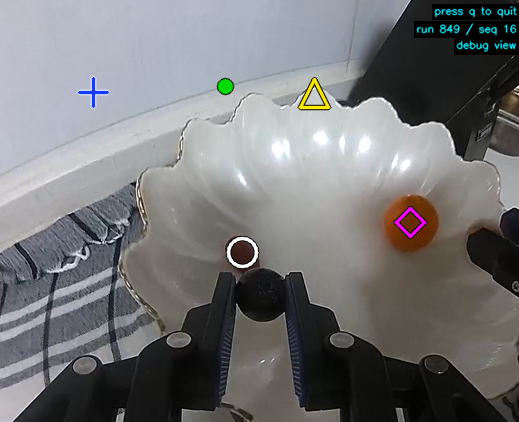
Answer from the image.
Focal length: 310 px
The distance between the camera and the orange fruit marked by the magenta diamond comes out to 22 cm.
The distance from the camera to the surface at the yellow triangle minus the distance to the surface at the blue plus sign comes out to 5 cm.
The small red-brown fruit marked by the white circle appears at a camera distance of 22 cm.
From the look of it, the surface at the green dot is 29 cm from the camera.
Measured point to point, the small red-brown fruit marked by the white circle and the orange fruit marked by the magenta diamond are 13 cm apart.
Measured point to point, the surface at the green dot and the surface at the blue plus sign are 13 cm apart.
